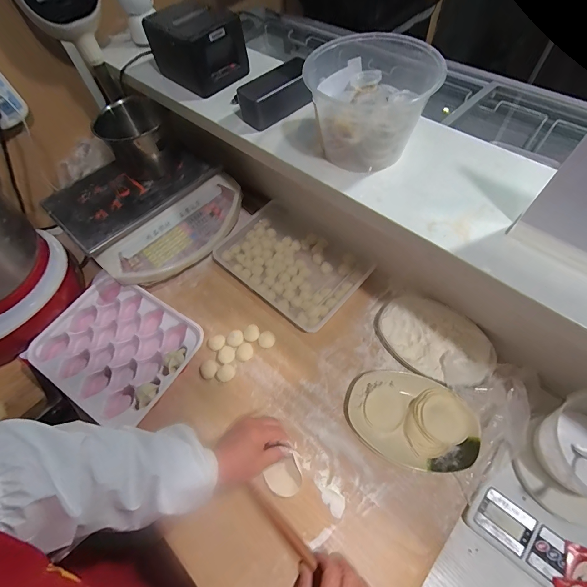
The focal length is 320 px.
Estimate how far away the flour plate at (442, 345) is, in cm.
55.8
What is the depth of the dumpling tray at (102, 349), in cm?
59.9
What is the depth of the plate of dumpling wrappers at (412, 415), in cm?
50.4
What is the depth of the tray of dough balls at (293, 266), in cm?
67.2
